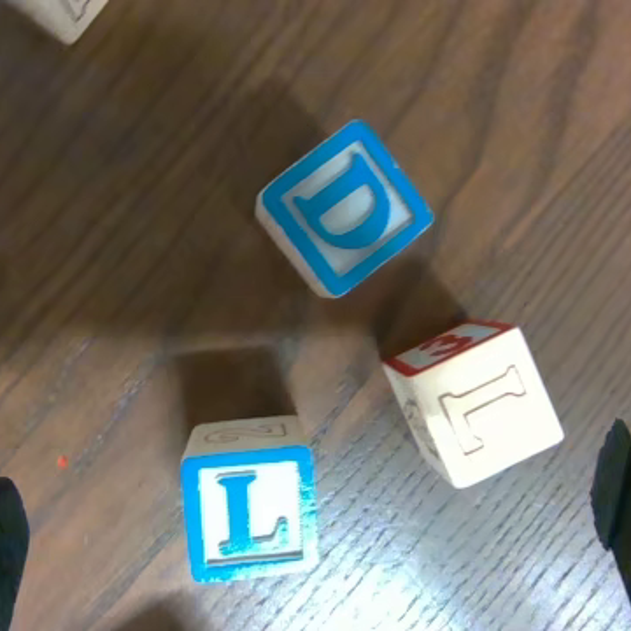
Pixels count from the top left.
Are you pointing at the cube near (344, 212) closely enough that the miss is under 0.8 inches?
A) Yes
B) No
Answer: B
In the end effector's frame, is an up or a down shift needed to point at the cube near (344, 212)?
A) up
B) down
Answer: A
